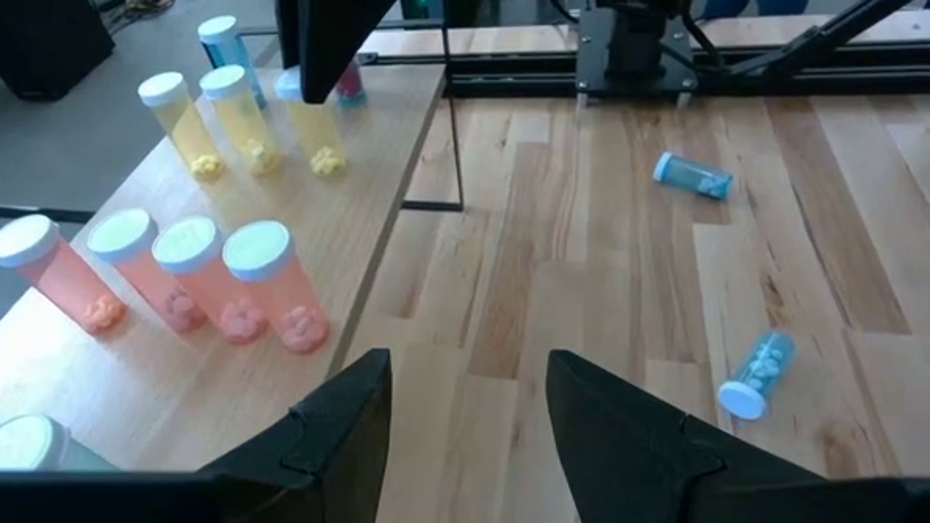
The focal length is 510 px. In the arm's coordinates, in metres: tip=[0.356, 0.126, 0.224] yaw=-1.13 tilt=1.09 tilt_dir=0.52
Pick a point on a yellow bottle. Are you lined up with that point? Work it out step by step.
Yellow bottle: pixel (226, 80)
Spot straight below the gripper: below the image
Gap right in the image ≈ -0.131 m
Gap up in the image ≈ 0.215 m
Image right, in the arm's axes = (cos(yaw), sin(yaw)) = (cos(-1.13), sin(-1.13)) = (0.427, -0.904)
Image up, in the arm's axes = (-sin(yaw), cos(yaw)) = (0.904, 0.427)
Move = gap right × image right + gap up × image up = -0.131 × (0.427, -0.904) + 0.215 × (0.904, 0.427) = (0.138, 0.210) m
Target = tip + move = (0.356, 0.126) + (0.138, 0.210) = (0.494, 0.336) m
Distance to move = √(0.138² + 0.210²) = 0.251 m
Lined up (within 0.02 m)? 0.251 ≥ 0.02, so no
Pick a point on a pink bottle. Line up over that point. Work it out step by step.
Pink bottle: pixel (30, 249)
Spot straight below the gripper: below the image
Gap right in the image ≈ -0.187 m
Gap up in the image ≈ 0.094 m
Image right, in the arm's axes = (cos(yaw), sin(yaw)) = (cos(-1.13), sin(-1.13)) = (0.427, -0.904)
Image up, in the arm's axes = (-sin(yaw), cos(yaw)) = (0.904, 0.427)
Move = gap right × image right + gap up × image up = -0.187 × (0.427, -0.904) + 0.094 × (0.904, 0.427) = (0.005, 0.209) m
Target = tip + move = (0.356, 0.126) + (0.005, 0.209) = (0.361, 0.335) m
Distance to move = √(0.005² + 0.209²) = 0.209 m
Lined up before the move (within 0.02 m)? 0.209 ≥ 0.02, so no
